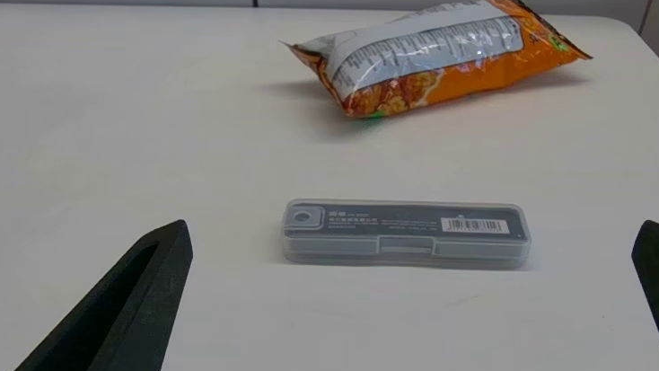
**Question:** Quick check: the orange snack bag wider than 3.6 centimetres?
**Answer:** Yes.

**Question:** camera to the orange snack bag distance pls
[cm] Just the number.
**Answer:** 44.3

